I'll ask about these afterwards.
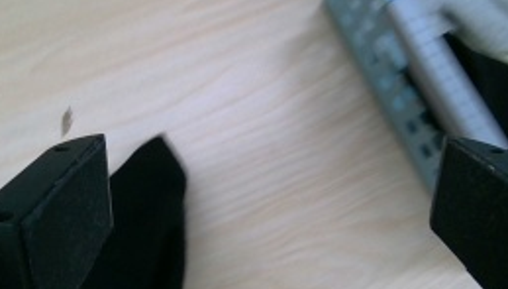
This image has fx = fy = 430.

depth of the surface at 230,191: 24.2 centimeters
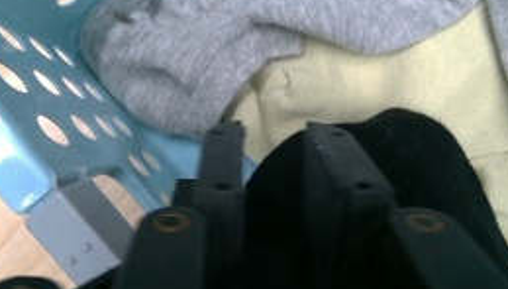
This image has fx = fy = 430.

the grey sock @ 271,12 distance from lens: 14.2 centimeters
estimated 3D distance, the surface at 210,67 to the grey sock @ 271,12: 2.7 centimeters
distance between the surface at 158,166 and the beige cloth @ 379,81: 8.7 centimeters
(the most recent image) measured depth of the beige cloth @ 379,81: 16.0 centimeters
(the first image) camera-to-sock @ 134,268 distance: 22.4 centimeters
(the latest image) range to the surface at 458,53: 15.9 centimeters
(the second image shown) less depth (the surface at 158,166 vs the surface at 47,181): The surface at 47,181
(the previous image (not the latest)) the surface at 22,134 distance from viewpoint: 24.1 centimeters
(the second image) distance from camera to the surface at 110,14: 14.7 centimeters
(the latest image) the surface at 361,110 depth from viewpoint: 16.0 centimeters
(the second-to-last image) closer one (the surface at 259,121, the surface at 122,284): The surface at 122,284
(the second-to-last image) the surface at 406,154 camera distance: 25.7 centimeters
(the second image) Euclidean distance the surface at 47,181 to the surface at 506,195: 15.7 centimeters
